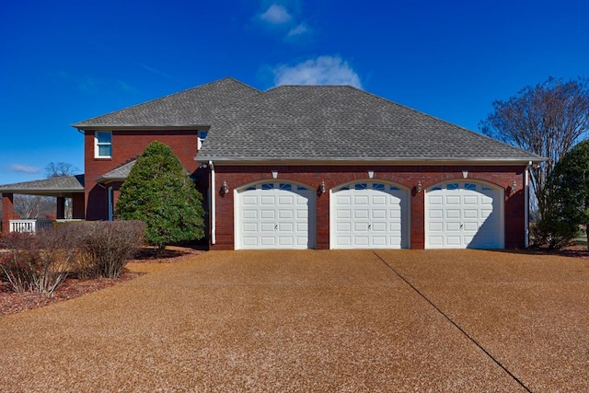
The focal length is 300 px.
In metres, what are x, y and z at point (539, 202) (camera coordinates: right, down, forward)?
(10.69, 0.24, 13.01)

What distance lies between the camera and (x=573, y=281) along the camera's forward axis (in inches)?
278

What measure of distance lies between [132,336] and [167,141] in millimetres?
13822

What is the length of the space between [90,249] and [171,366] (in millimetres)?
5389

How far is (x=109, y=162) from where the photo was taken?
53.4 ft

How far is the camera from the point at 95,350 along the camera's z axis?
3.75 meters

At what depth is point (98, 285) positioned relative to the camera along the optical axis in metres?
6.75

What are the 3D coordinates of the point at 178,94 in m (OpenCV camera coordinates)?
(-7.32, -6.42, 18.77)

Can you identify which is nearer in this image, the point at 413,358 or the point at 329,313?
the point at 413,358

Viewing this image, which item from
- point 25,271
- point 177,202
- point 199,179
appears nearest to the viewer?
point 25,271

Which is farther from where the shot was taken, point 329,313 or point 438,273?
point 438,273

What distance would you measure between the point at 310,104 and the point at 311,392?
46.8 feet

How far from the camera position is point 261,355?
3.60 m

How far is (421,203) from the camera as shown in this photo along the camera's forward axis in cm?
1197

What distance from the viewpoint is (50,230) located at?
6.38 m

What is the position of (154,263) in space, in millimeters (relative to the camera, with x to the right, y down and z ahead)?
(-4523, 2165, 9617)

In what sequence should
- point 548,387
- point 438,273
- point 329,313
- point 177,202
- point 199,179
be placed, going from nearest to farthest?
point 548,387, point 329,313, point 438,273, point 177,202, point 199,179

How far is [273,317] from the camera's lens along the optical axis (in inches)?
188

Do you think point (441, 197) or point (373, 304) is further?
point (441, 197)

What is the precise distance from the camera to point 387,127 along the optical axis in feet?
45.1

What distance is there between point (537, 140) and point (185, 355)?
2494cm

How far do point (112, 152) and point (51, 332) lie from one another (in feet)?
46.9

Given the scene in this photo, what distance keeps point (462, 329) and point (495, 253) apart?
8150mm
